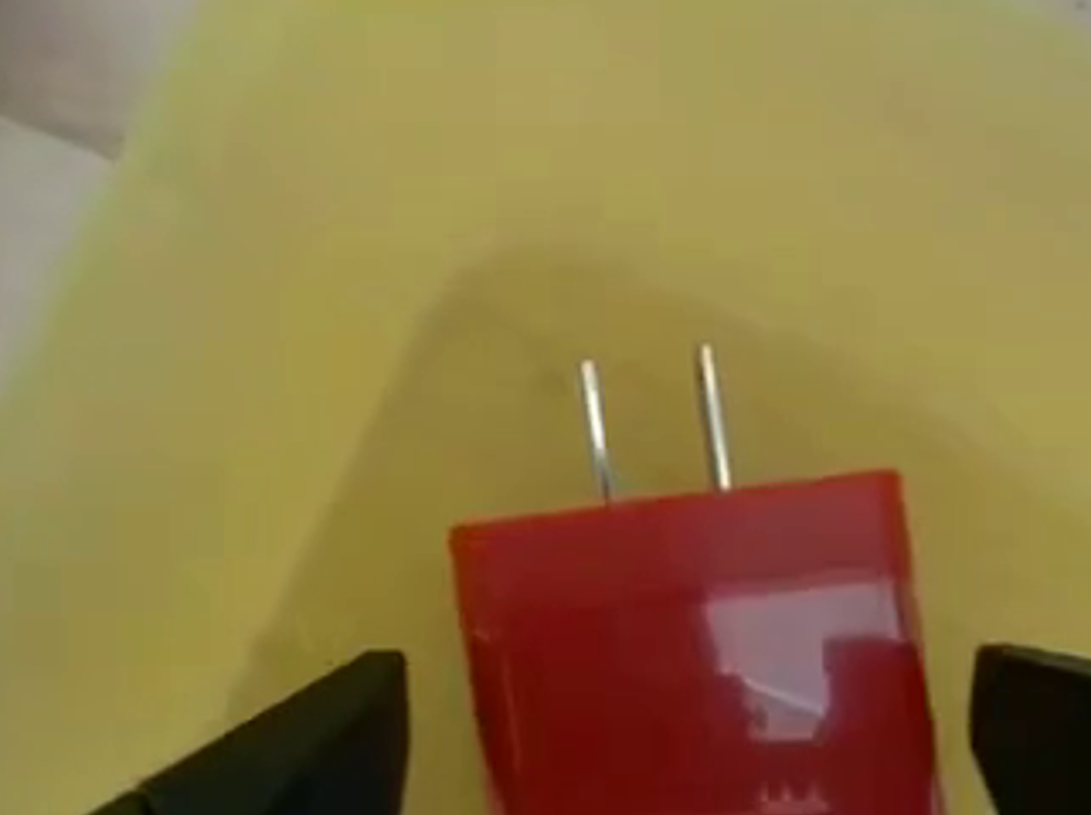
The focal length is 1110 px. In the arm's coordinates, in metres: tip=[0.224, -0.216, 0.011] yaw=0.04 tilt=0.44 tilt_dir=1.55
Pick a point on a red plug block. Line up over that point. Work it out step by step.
Red plug block: pixel (691, 619)
Spot straight below the gripper: (711, 699)
Offset right in the picture ≈ -0.003 m
Offset up in the picture ≈ 0.008 m
Picture right, in the arm's axes = (cos(yaw), sin(yaw)) = (cos(0.04), sin(0.04)) = (0.999, 0.040)
Picture up, in the arm's axes = (-sin(yaw), cos(yaw)) = (-0.040, 0.999)
Move = offset right × picture right + offset up × picture up = -0.003 × (0.999, 0.040) + 0.008 × (-0.040, 0.999) = (-0.003, 0.008) m
Target = tip + move = (0.224, -0.216) + (-0.003, 0.008) = (0.221, -0.208) m
Length of the move = √((-0.003)² + 0.008²) = 0.009 m
Already lined up (within 0.02 m)? 0.009 < 0.02, so yes
